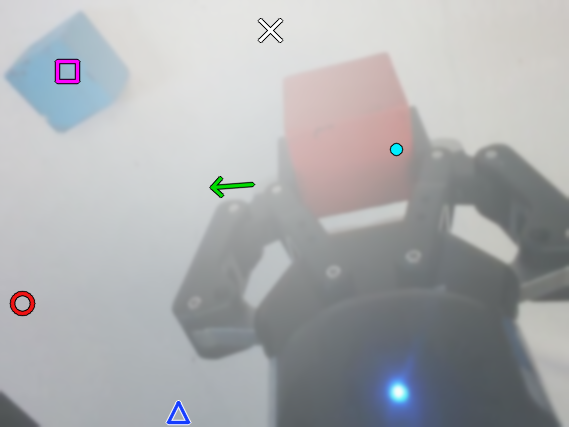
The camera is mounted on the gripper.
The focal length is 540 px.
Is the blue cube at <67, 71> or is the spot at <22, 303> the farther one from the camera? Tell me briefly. The spot at <22, 303> is deeper.
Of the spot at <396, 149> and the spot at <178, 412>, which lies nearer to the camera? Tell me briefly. the spot at <396, 149>
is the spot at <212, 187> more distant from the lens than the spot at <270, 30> yep
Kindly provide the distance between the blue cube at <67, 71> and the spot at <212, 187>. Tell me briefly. 153 mm
